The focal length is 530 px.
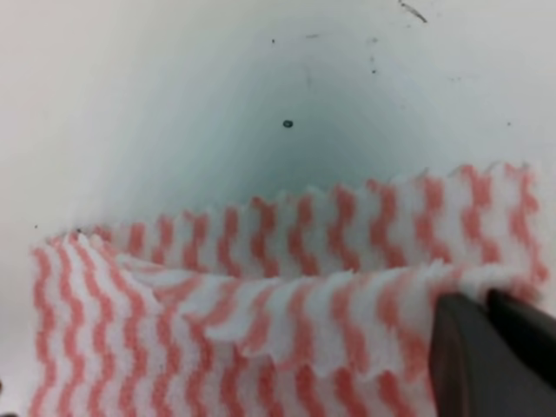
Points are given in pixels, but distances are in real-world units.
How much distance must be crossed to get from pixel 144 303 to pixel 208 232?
0.119ft

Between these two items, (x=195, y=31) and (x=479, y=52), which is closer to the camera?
(x=479, y=52)

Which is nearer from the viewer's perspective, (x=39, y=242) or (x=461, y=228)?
(x=461, y=228)

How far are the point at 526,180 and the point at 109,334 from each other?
0.488 ft

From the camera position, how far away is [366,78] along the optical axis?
0.196 metres

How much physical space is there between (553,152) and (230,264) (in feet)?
0.376

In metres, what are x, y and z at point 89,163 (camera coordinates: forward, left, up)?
(0.231, 0.078, 0.026)

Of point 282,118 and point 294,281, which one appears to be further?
point 282,118

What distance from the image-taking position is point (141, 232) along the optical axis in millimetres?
214

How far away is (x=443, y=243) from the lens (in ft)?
0.561

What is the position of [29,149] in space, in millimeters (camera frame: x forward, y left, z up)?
(243, 109, 34)

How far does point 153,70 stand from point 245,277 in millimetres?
101

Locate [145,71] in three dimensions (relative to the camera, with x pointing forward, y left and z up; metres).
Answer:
(0.230, 0.053, 0.066)

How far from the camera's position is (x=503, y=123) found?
176mm

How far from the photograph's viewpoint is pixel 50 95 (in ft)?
0.804

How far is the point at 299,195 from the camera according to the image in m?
0.194

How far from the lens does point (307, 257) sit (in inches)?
7.36

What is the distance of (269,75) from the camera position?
210 millimetres

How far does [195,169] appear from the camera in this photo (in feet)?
0.697

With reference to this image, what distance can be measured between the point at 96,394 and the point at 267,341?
0.067 m

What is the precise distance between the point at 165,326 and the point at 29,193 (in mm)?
105
